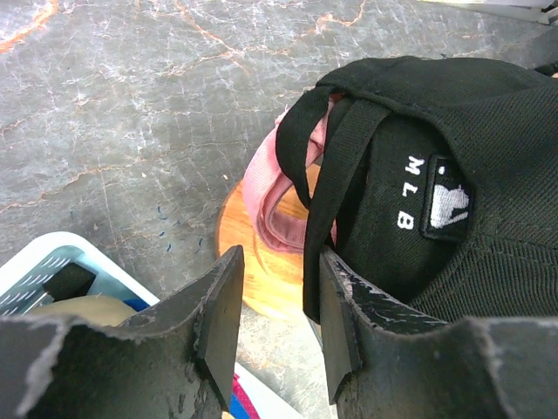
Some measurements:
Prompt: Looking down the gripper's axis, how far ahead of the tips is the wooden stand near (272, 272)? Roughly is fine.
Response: 71 millimetres

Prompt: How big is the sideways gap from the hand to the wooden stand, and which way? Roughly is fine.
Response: 8 millimetres left

